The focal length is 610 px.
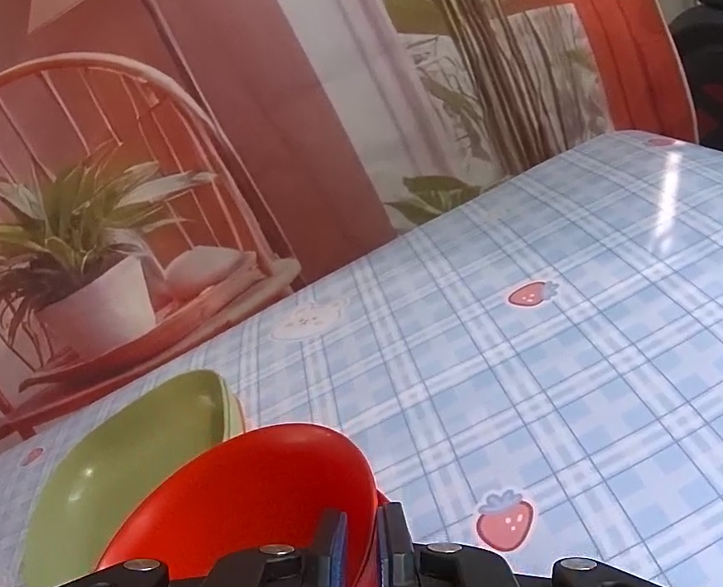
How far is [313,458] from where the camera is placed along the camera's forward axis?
17.6 cm

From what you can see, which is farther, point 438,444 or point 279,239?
point 279,239

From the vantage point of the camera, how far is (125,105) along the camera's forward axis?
57.1 centimetres

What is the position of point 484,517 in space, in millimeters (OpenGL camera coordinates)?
(51, -91, -240)

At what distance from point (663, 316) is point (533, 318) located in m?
0.075

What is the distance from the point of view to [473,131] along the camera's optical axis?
64.9 centimetres

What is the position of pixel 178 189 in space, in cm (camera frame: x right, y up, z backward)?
(-18.9, 11.1, -62.1)

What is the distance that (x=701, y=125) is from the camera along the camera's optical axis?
2.519 feet

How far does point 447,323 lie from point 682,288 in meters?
0.141

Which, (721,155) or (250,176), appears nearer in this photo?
(721,155)

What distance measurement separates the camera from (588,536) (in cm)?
20.9

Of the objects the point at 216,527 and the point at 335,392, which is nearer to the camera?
the point at 216,527

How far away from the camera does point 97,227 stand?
61.6cm

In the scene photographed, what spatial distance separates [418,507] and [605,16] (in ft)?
1.873

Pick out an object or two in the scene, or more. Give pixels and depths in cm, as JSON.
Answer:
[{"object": "green plate", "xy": [123, 467], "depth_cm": 36.0}]

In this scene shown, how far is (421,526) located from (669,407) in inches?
4.73

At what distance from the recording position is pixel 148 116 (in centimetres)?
58.0

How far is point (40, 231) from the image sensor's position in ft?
1.980
